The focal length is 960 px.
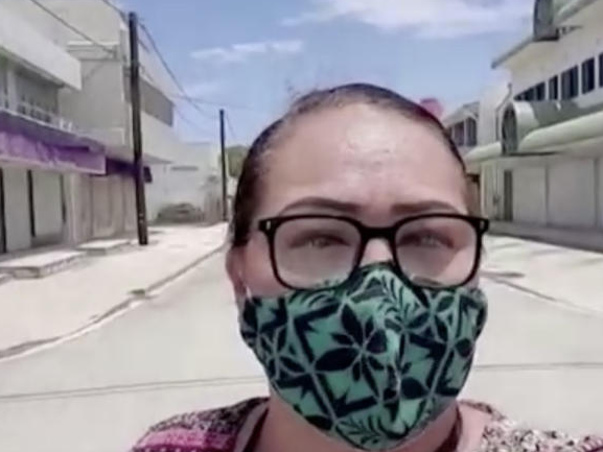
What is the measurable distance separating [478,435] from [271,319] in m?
0.36

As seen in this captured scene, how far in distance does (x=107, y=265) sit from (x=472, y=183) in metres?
22.4

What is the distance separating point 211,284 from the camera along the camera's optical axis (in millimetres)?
19042

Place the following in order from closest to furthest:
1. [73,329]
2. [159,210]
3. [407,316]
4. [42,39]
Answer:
[407,316] → [73,329] → [42,39] → [159,210]

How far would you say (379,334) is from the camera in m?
1.43

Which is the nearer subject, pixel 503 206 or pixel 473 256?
pixel 473 256

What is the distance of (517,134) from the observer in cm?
3165

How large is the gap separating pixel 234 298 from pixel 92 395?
6.76 m

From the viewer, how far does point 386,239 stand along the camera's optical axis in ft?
4.58

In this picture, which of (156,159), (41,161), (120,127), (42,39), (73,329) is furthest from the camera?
(156,159)

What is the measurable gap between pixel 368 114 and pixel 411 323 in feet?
1.05

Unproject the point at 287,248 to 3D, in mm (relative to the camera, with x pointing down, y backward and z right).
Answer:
(34, -1436, -20)

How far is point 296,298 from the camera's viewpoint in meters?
1.44

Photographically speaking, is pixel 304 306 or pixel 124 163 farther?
pixel 124 163

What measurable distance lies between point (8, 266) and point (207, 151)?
120 feet

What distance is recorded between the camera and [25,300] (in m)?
15.9

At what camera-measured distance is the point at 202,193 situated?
2173 inches

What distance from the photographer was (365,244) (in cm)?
140

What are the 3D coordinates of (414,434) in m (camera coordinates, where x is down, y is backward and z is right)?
(0.30, -1.37, 0.16)

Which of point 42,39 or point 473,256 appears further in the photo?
point 42,39

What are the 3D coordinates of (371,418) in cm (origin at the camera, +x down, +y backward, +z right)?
(28, -137, 10)

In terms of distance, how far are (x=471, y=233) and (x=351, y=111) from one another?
0.85 ft

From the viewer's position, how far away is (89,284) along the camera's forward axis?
18632 millimetres
